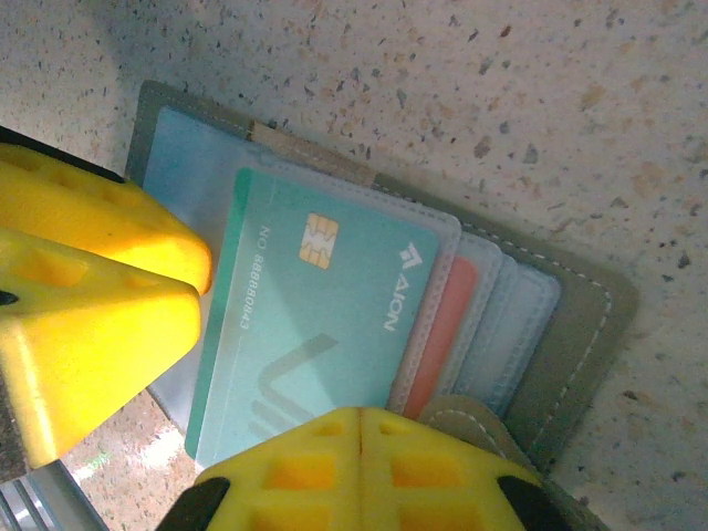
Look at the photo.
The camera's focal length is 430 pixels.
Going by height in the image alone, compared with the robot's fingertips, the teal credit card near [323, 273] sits higher.
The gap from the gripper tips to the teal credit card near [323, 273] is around 3.5 centimeters.
